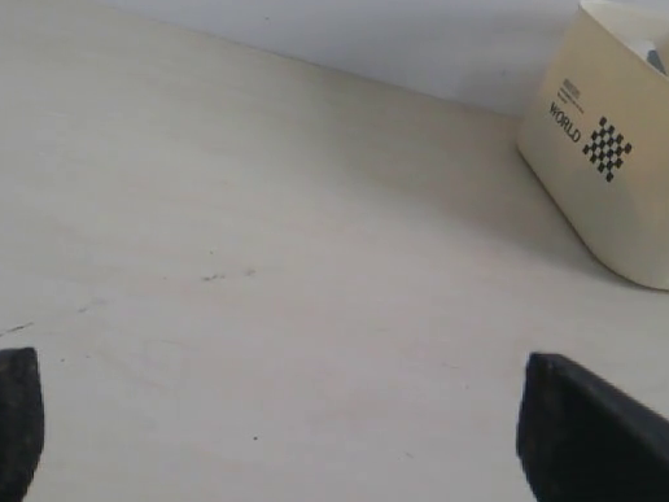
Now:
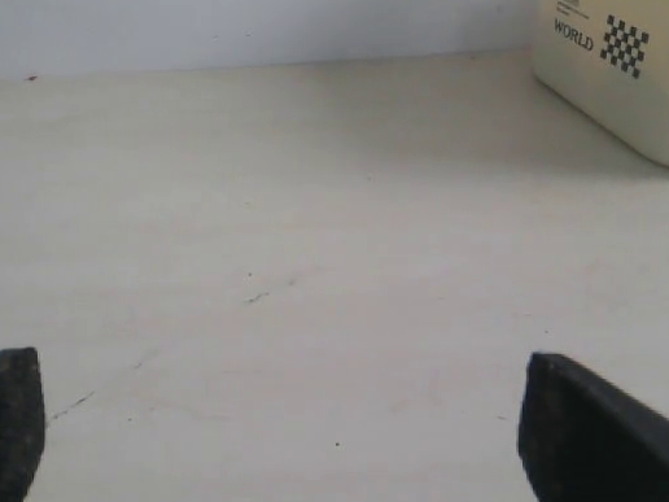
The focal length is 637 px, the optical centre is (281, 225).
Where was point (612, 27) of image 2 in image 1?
[602, 129]
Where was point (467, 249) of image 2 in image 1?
[417, 291]
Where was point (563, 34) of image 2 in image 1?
[555, 118]
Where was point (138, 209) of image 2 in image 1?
[117, 155]
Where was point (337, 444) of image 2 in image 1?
[255, 438]
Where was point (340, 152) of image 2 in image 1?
[324, 161]
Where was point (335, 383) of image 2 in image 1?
[267, 381]
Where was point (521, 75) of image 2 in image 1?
[505, 142]
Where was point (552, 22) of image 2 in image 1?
[549, 105]
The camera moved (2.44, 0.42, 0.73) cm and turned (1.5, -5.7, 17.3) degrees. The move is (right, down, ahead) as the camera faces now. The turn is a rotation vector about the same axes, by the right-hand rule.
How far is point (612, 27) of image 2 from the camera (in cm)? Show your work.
Same point in image 1: (602, 129)
Lens distortion: small
With the camera's turn undone = (602, 129) rotated by (-1.5, 5.7, -17.3) degrees = (639, 36)
Parallax in x = 639 − 612 = 27 px
Pixels from centre = 639 − 281 = 358 px
Depth = (focal length × move right − pixels from centre × move ahead) ÷ parallax = (637 × 2.44 − 358 × 0.73) ÷ 27 = (1554.28 − 261.34) ÷ 27 = 1292.94 ÷ 27 = 47.9 cm
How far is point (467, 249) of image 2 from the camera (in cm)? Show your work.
Same point in image 1: (417, 291)
Lens distortion: small
With the camera's turn undone = (417, 291) rotated by (-1.5, 5.7, -17.3) degrees = (501, 255)
Parallax in x = 501 − 467 = 34 px
Pixels from centre = 501 − 281 = 220 px
Depth = (focal length × move right − pixels from centre × move ahead) ÷ parallax = (637 × 2.44 − 220 × 0.73) ÷ 34 = (1554.28 − 160.6) ÷ 34 = 1393.68 ÷ 34 = 41.0 cm
